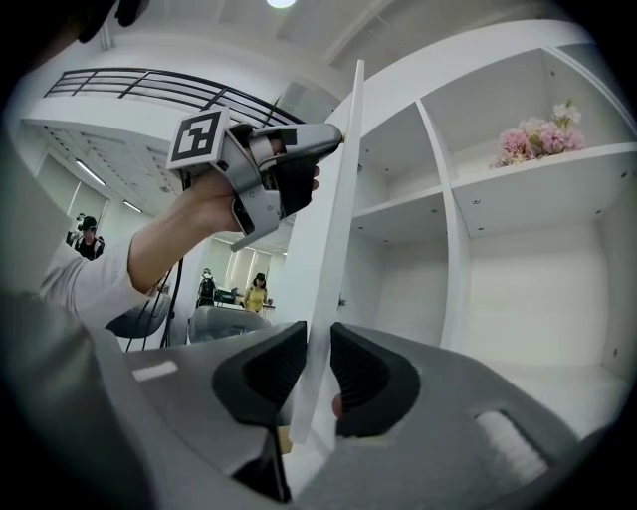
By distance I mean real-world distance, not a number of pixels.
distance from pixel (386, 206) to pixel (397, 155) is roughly 34.1 centimetres
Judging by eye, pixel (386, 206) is 28.0 centimetres from the camera.
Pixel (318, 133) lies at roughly 14.1 centimetres from the camera.
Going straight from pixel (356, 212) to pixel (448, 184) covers 20.2 centimetres.
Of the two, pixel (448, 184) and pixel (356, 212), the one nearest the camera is pixel (448, 184).
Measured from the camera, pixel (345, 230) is 11.8 centimetres away.
